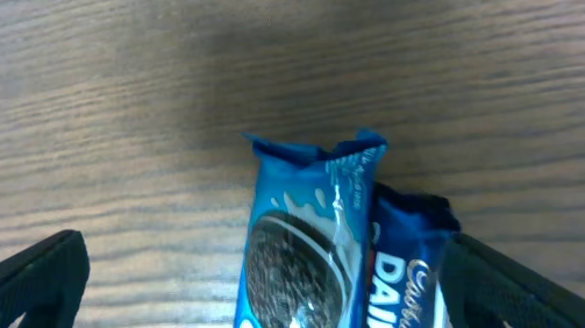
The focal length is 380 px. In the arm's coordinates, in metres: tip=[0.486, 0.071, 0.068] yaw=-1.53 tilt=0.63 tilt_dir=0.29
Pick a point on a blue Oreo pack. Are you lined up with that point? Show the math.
Blue Oreo pack: at (302, 286)
Going straight down, the gripper lands at: (275, 233)
Offset right in the picture ≈ 0.008 m
Offset up in the picture ≈ -0.016 m
Picture right, in the arm's axes = (cos(yaw), sin(yaw)) = (cos(-1.53), sin(-1.53)) = (0.041, -0.999)
Picture up, in the arm's axes = (-sin(yaw), cos(yaw)) = (0.999, 0.041)
Move = offset right × picture right + offset up × picture up = 0.008 × (0.041, -0.999) + (-0.016) × (0.999, 0.041) = (-0.016, -0.009) m
Target = tip + move = (0.486, 0.071) + (-0.016, -0.009) = (0.470, 0.062) m
Length of the move = √((-0.016)² + (-0.009)²) = 0.018 m
Lined up (within 0.02 m)? 0.018 < 0.02, so yes
